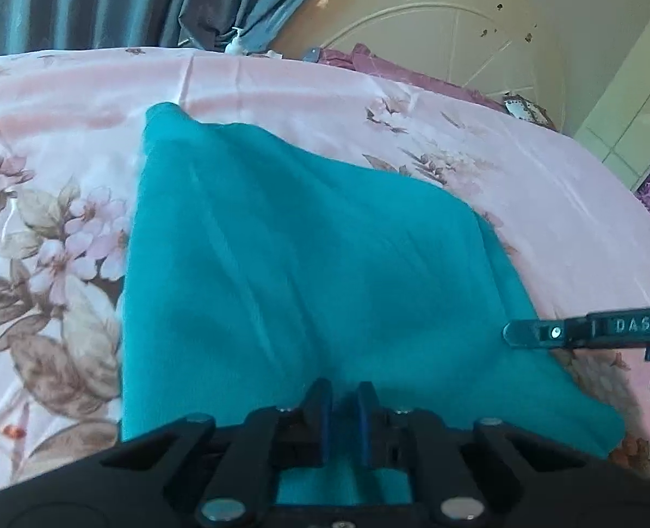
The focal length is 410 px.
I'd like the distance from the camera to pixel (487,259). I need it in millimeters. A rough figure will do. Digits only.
260
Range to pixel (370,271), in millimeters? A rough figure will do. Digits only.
212
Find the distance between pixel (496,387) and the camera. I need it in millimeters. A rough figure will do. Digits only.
187
